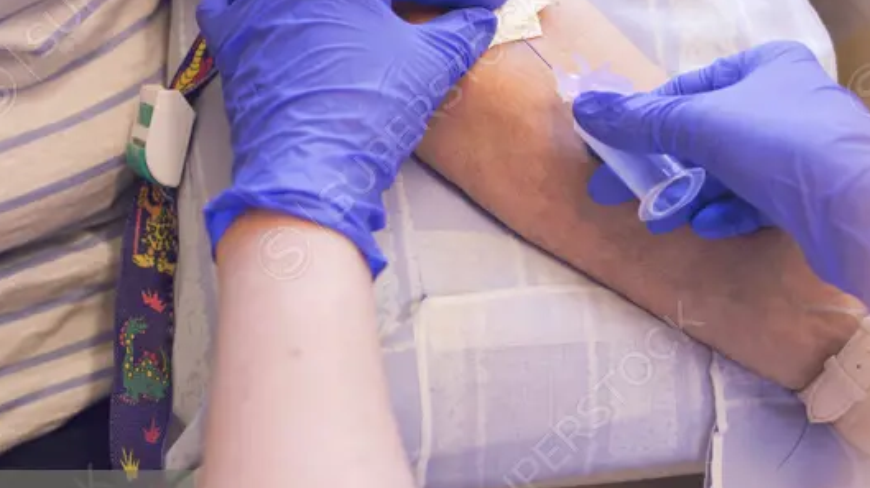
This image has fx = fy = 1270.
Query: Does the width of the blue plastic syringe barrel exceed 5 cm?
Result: no
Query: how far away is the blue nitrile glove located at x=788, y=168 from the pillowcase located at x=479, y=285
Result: ~14.7 cm
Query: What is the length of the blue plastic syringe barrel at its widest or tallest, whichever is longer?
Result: Looks like 6.2 cm.
